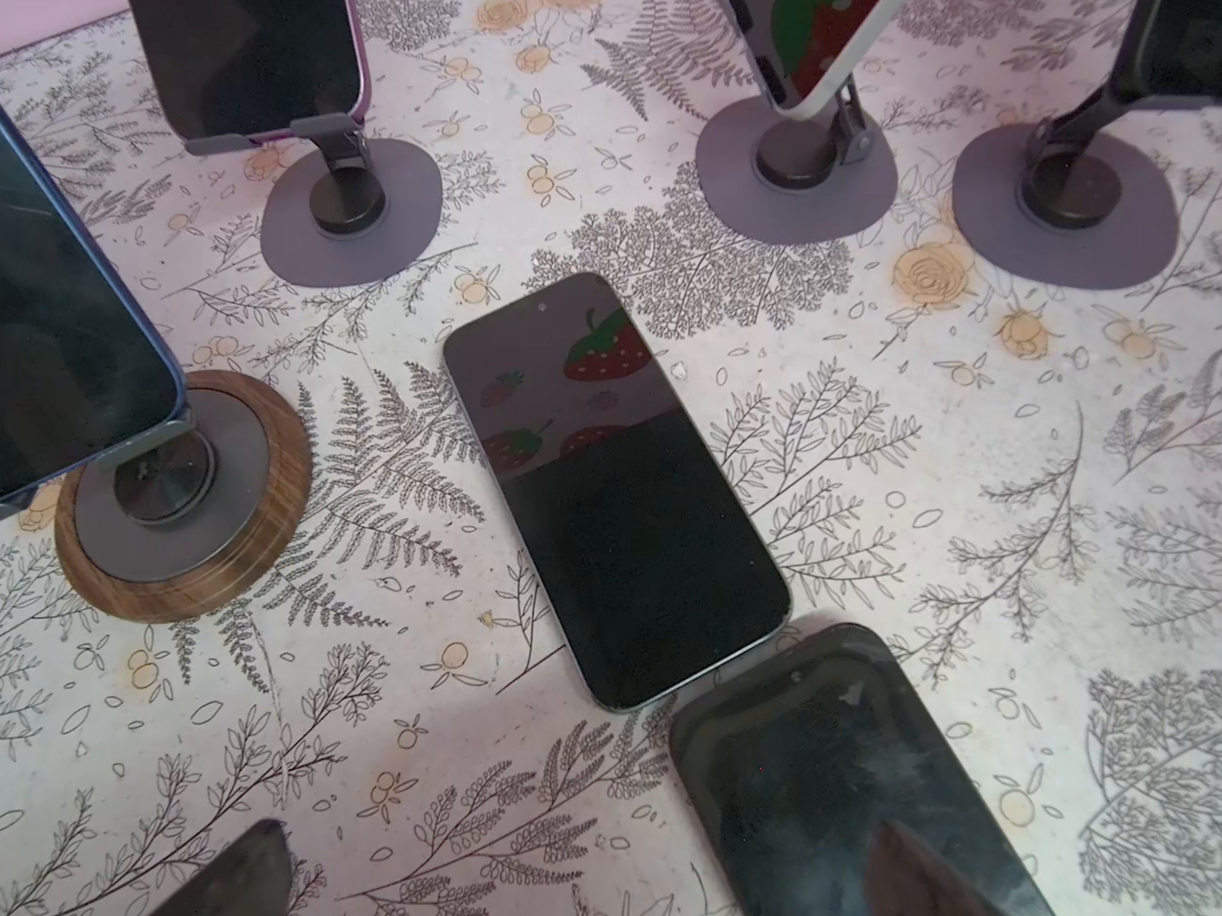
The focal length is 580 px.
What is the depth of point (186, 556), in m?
0.202
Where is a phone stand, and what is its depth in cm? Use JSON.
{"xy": [797, 179], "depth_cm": 24.7}
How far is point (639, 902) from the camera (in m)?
0.165
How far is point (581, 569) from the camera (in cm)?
19.1
